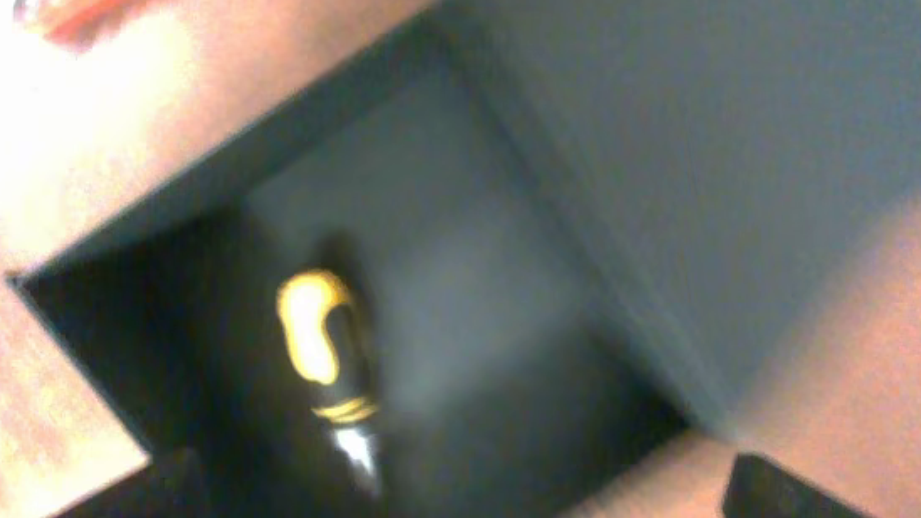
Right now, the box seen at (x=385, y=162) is 195 mm from the gripper tips.
